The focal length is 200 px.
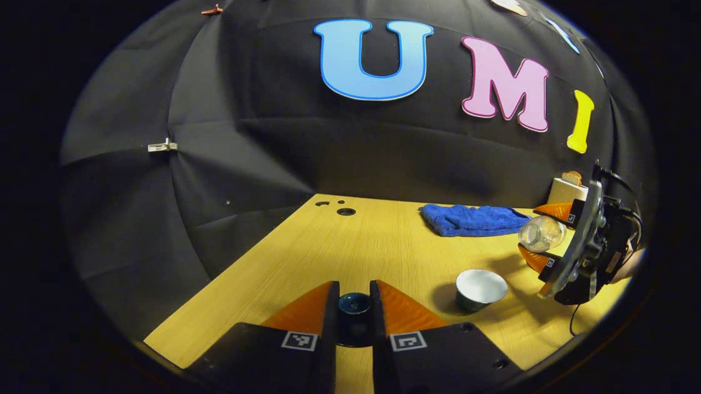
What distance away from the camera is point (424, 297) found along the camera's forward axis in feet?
0.815

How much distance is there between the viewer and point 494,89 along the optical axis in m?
0.376

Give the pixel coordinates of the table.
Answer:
[350,244]

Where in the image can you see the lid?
(353, 304)

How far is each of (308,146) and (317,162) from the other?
6.5cm

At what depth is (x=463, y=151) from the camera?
508 mm

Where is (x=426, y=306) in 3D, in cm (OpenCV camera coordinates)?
(10.8, 17.9, 23.0)

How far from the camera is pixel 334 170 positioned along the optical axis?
2.035 feet

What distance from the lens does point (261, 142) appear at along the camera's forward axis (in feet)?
1.924

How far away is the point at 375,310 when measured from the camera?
3.83 inches

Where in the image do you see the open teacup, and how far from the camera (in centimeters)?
(480,288), 21.2 centimeters

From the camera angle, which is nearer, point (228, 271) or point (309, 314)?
point (309, 314)

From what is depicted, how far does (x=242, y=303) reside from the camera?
0.682 ft

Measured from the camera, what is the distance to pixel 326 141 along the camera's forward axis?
566 millimetres

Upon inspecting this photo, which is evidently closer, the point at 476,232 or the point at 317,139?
the point at 476,232

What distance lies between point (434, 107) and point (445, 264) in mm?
447

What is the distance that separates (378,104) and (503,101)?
0.389m

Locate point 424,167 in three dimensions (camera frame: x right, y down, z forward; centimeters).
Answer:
(22.2, -9.8, 56.4)

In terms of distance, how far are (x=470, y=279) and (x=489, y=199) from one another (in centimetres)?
47.7

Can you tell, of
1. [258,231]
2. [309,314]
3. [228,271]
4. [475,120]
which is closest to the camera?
[309,314]
